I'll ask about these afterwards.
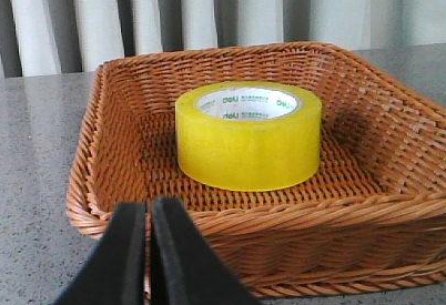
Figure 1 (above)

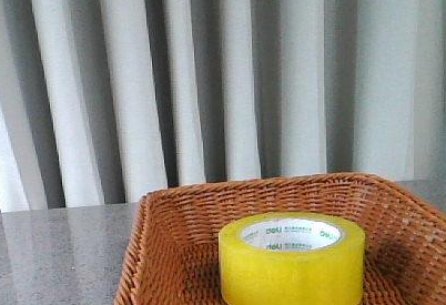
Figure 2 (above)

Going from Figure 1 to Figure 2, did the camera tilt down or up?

Up

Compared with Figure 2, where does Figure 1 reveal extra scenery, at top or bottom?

Bottom

